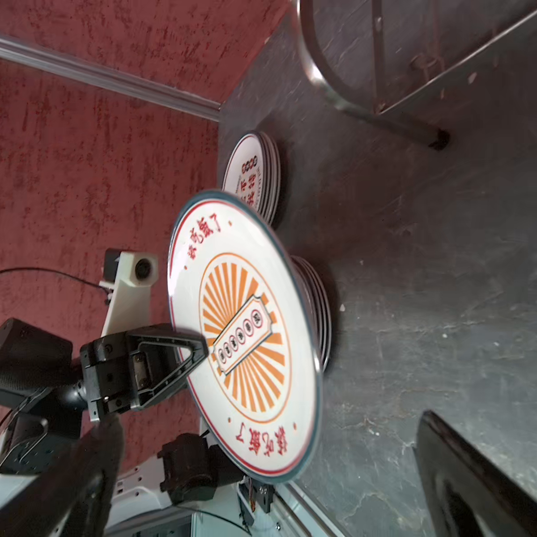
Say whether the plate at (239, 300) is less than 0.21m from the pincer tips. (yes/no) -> yes
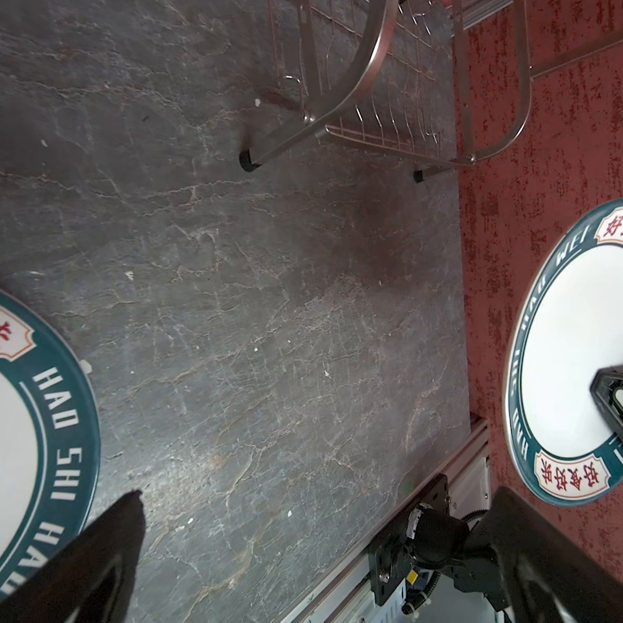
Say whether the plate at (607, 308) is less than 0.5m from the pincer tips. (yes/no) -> yes
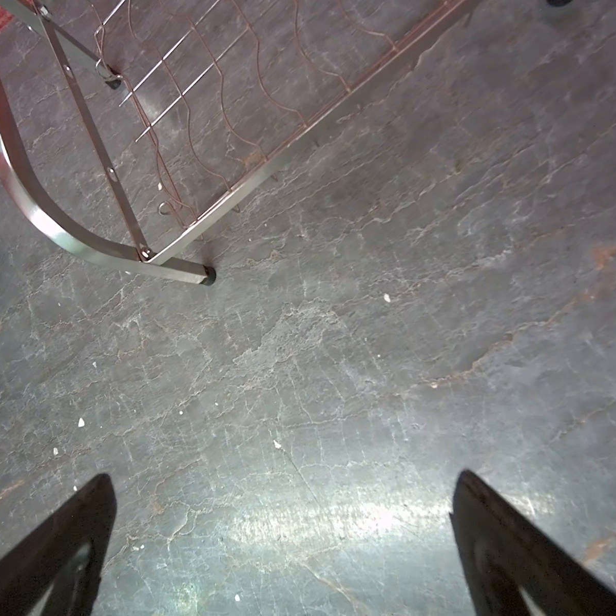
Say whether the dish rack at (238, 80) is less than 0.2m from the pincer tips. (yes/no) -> no
